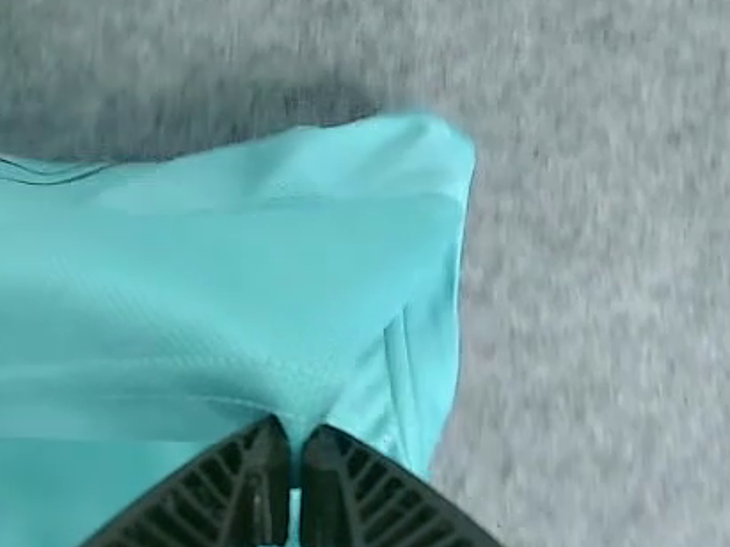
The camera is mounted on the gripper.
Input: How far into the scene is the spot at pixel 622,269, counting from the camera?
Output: Around 0.295 m
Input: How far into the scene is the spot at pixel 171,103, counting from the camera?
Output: Around 0.301 m
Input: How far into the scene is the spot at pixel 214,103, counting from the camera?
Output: Around 0.301 m
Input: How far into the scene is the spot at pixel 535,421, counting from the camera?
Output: Around 0.291 m
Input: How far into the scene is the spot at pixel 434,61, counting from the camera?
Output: Around 0.302 m
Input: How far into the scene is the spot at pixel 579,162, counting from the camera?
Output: Around 0.299 m
